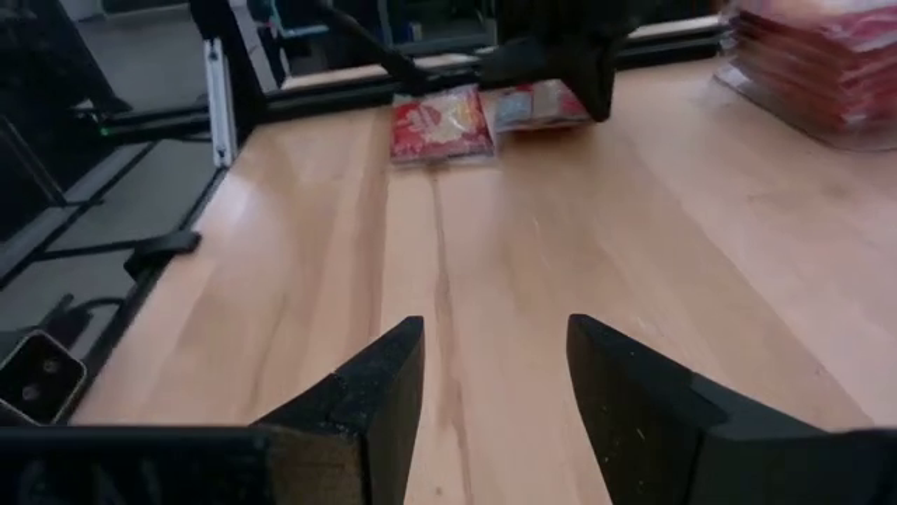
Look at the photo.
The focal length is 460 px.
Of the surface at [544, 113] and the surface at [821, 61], the surface at [821, 61] is higher.
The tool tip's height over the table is 12.8 centimetres.
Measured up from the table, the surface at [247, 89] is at 4.7 centimetres.
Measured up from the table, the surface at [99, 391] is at 0.0 centimetres.
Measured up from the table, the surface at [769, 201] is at 0.0 centimetres.
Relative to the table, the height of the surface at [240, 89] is 5.0 centimetres.
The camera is 21.2 centimetres above the table.
